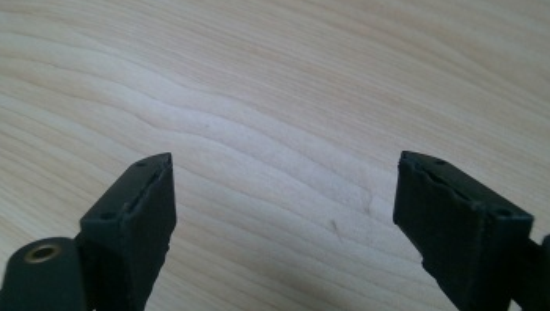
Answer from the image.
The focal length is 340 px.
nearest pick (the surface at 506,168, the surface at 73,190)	The surface at 73,190.
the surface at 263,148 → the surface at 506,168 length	12 cm.
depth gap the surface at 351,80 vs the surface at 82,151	3 cm.
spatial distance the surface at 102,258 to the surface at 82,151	11 cm.
